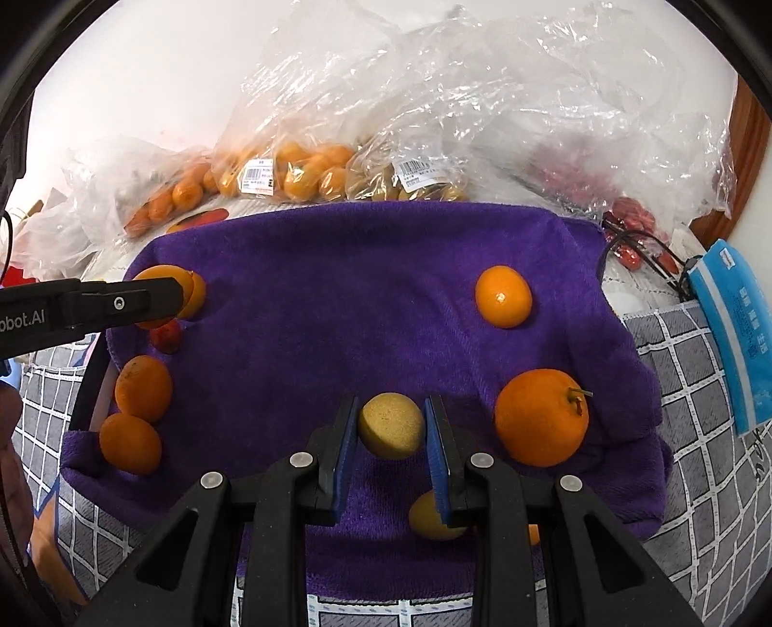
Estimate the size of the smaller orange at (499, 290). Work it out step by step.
Real size ≈ 3.5 cm
Opposite edges: (488, 268), (517, 325)
Size in pixels = sqrt((517 - 488)^2 + (325 - 268)^2) = 64 px
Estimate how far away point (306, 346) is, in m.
0.16
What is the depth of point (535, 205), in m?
0.21
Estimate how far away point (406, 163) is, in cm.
21.6
